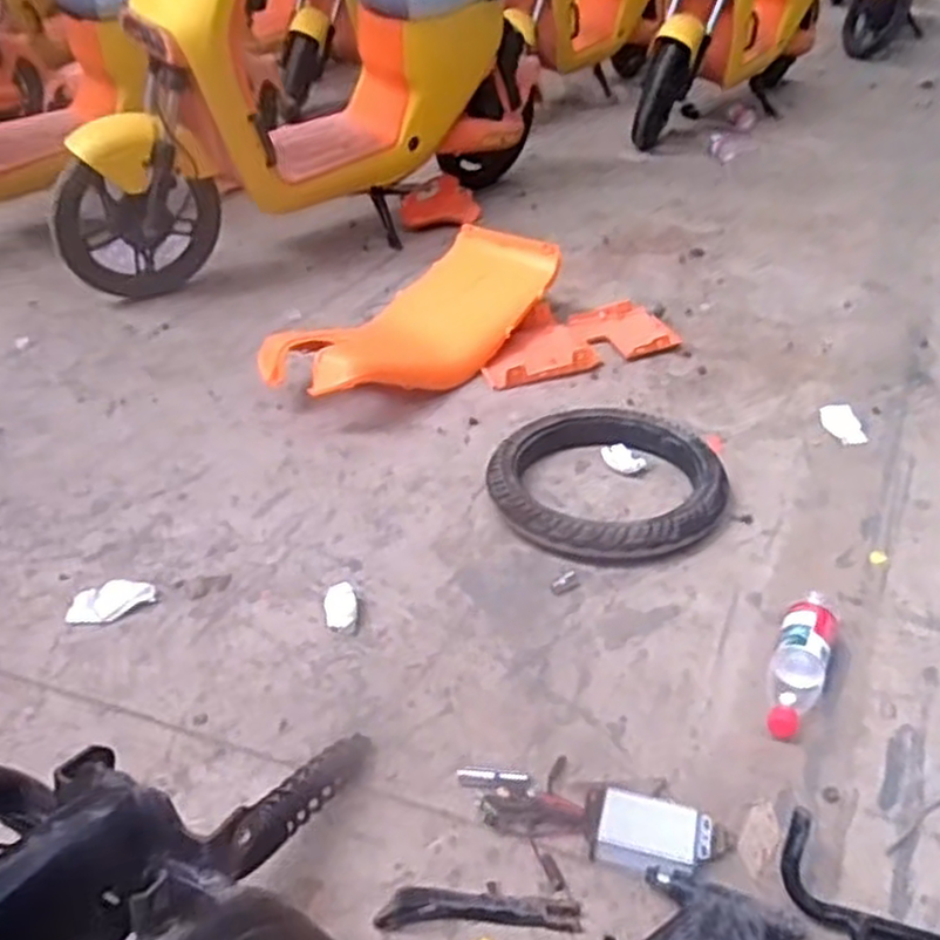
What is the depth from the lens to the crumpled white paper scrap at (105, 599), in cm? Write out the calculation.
Opposite edges: (64, 620), (155, 587)
Physical size parallel to the image plane ≈ 14.0 cm
Size in pixels = √((155 − 64)² + (620 − 587)²) = 97 px
Focal length ≈ 880 px
Distance from the camera = focal length × physical size / size in pixels = 880 × 14.0 / 97 = 127.0 cm
